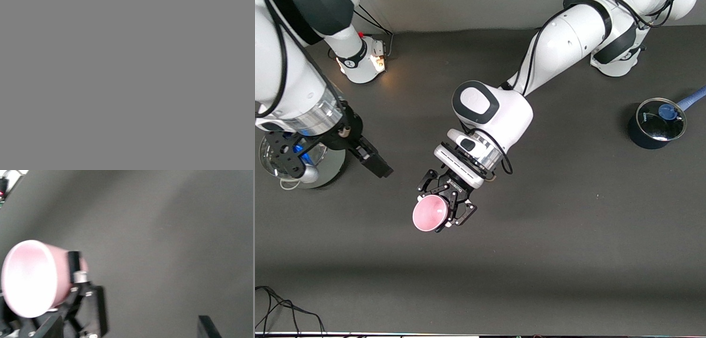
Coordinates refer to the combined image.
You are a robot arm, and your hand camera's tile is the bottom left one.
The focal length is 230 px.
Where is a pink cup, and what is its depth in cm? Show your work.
Location: (32, 277)
Edge pixels: (31, 239), (38, 315)
Apparent size = sqrt((38 - 31)^2 + (315 - 239)^2) = 76 px
Physical size ≈ 8.9 cm
Depth = focal length * physical size / apparent size = 230 * 8.9 / 76 = 26.9 cm
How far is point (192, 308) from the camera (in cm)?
63.8
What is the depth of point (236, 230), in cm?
58.2
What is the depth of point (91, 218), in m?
0.628
